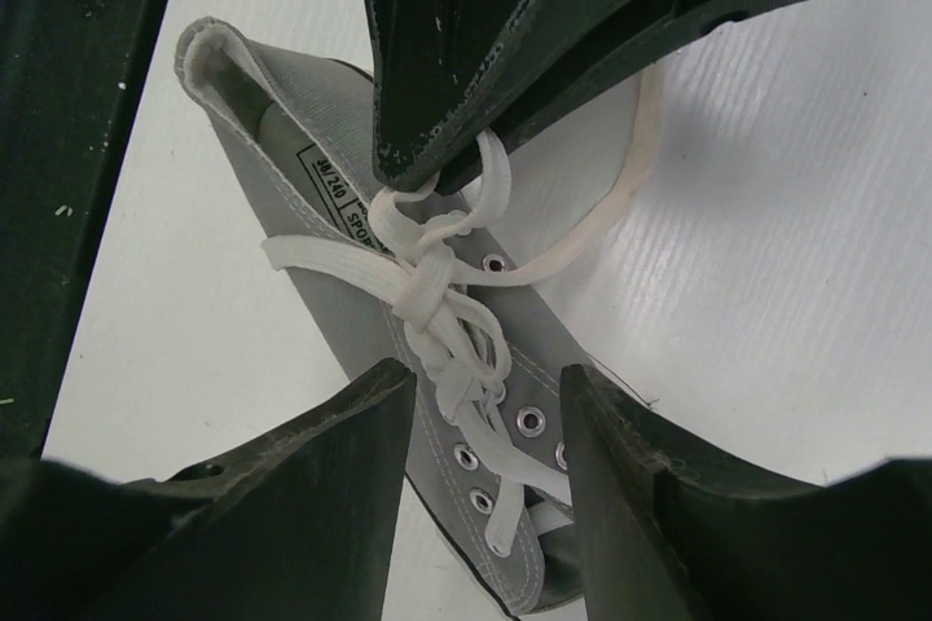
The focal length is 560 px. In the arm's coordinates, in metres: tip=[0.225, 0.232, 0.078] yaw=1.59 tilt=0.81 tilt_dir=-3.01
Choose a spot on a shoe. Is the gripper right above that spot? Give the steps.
Shoe: at (385, 271)
Going straight down, the gripper lands at: (484, 375)
Gap right in the picture ≈ -0.025 m
Gap up in the picture ≈ 0.027 m
Picture right, in the arm's axes = (cos(yaw), sin(yaw)) = (cos(1.59), sin(1.59)) = (-0.019, 1.000)
Picture up, in the arm's axes = (-sin(yaw), cos(yaw)) = (-1.000, -0.019)
Move = gap right · picture right + gap up · picture up = -0.025 · (-0.019, 1.000) + 0.027 · (-1.000, -0.019) = (-0.027, -0.026) m
Target = tip + move = (0.225, 0.232) + (-0.027, -0.026) = (0.198, 0.206) m
Distance to move = √((-0.027)² + (-0.026)²) = 0.037 m
Lined up (within 0.02 m)? 0.037 ≥ 0.02, so no
